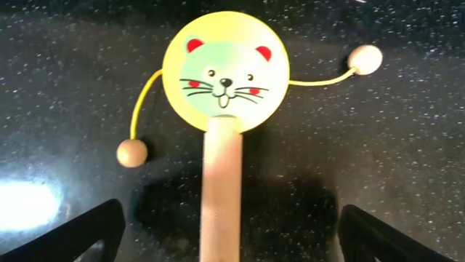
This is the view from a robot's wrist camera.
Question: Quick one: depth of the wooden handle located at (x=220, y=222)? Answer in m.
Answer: Around 0.088 m

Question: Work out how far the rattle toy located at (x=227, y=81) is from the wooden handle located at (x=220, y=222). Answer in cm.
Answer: Around 5.3 cm

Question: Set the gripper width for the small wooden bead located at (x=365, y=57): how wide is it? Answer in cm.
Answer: Around 1.2 cm

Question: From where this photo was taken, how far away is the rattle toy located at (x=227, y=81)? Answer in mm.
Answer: Around 93 mm

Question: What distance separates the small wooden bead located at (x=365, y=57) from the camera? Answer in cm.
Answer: Around 9.4 cm

